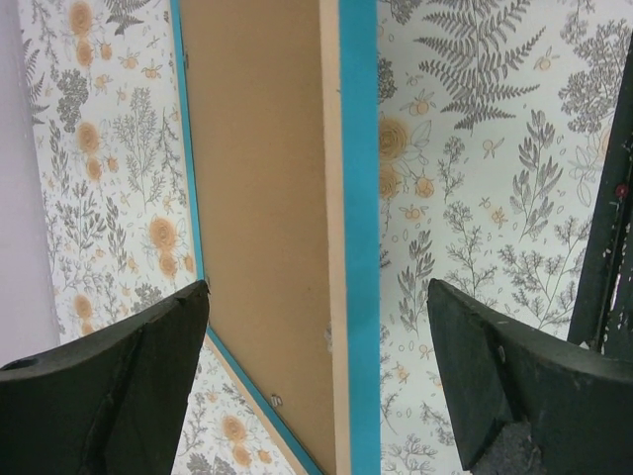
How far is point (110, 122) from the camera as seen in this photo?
1.643ft

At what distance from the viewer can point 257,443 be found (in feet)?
1.685

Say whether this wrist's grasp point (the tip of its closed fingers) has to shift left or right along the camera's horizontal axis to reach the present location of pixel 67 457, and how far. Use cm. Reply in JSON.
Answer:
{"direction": "left", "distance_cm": 4.4}

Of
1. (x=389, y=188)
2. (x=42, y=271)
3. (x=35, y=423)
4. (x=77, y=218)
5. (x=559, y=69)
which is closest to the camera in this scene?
(x=35, y=423)

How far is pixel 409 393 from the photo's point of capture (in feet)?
1.354

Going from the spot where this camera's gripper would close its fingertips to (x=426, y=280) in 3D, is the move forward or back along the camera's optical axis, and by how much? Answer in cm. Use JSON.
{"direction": "forward", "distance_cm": 23.3}

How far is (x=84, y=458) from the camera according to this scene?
0.239 ft

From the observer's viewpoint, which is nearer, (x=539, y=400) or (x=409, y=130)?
(x=539, y=400)

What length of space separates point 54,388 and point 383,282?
354 mm

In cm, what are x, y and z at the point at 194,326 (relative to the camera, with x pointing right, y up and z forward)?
(-4.3, -2.9, 13.0)

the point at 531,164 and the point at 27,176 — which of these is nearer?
the point at 531,164

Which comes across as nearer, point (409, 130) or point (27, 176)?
point (409, 130)

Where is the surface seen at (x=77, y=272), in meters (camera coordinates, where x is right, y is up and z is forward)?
(-0.374, -0.052, 0.587)

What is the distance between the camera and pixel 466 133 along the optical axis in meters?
0.341

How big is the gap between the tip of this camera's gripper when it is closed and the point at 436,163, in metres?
0.249

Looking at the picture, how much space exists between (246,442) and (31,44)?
2.032 feet

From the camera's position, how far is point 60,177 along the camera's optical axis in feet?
1.834

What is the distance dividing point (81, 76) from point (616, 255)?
24.90 inches

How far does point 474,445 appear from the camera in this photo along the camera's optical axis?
10.4 cm

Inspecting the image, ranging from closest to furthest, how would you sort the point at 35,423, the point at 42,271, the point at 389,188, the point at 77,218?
the point at 35,423
the point at 389,188
the point at 77,218
the point at 42,271

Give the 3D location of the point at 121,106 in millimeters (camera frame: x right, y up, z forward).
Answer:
(-256, 168, 488)

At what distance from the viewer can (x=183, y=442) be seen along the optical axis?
1.873ft

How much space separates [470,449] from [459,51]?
1.060 feet

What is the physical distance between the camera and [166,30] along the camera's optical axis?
1.442 ft

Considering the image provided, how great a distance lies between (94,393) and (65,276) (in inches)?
25.06

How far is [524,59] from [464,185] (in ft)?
0.364

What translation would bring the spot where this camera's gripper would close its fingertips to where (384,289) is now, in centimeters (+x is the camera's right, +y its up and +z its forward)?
(6.6, -3.3, 25.1)
